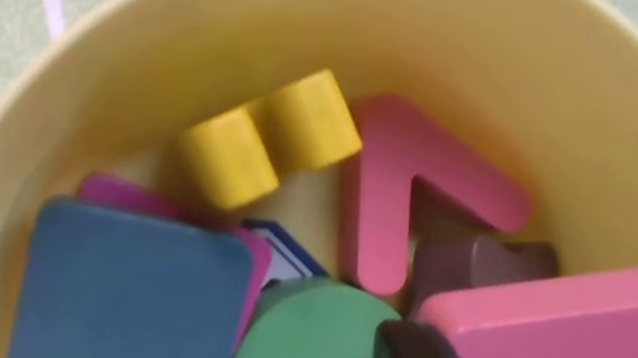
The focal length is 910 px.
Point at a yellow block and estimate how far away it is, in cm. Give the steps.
Location: (273, 138)
Opposite edges: (288, 83), (323, 166)
Apparent size = sqrt((323 - 288)**2 + (166 - 83)**2) = 90 px
Real size ~ 1.2 cm
Distance = focal length * real size / apparent size = 910 * 1.2 / 90 = 12.1 cm
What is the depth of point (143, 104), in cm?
13.7
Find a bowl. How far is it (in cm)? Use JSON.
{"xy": [198, 26], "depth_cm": 12.3}
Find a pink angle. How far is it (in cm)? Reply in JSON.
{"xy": [406, 181], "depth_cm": 15.0}
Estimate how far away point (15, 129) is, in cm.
11.1
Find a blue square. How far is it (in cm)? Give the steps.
Location: (123, 316)
Opposite edges: (18, 303), (234, 348)
Apparent size = sqrt((234 - 18)**2 + (348 - 303)**2) = 221 px
Real size ~ 3.1 cm
Distance = focal length * real size / apparent size = 910 * 3.1 / 221 = 12.8 cm
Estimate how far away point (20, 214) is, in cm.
12.9
